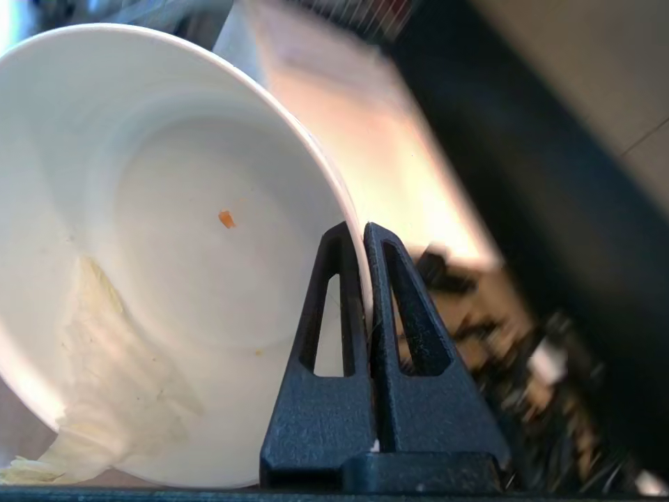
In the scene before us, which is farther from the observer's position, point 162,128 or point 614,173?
point 614,173

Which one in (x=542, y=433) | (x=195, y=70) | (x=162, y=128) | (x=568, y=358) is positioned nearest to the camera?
(x=195, y=70)

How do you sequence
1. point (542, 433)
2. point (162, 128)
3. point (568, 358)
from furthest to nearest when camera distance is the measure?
1. point (568, 358)
2. point (542, 433)
3. point (162, 128)

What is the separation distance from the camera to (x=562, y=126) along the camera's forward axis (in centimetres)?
72.3

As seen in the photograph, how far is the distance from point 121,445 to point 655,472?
2.171 feet

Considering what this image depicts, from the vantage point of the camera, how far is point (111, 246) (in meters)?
0.176

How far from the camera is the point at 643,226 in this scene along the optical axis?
0.618 metres

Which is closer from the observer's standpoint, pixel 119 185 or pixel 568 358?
pixel 119 185

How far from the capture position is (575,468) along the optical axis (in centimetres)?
44.3

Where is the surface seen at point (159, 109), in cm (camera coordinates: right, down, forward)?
(-5.6, -4.5, 14.3)

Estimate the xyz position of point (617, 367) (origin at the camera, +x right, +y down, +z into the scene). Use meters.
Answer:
(0.386, 0.159, 0.623)

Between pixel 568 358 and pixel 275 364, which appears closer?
pixel 275 364

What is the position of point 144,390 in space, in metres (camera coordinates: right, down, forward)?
(-0.072, 0.053, 0.170)

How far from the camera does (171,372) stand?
0.177m

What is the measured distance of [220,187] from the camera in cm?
16.0

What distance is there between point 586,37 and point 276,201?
74.8cm

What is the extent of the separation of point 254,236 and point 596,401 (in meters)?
0.593

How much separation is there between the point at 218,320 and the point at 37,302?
6.5cm

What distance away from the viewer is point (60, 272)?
0.168m

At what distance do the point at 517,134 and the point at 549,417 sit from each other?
0.512 m

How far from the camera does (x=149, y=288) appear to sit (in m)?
0.180

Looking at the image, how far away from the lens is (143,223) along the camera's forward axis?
0.566 feet

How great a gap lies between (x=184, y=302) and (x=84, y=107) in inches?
3.14
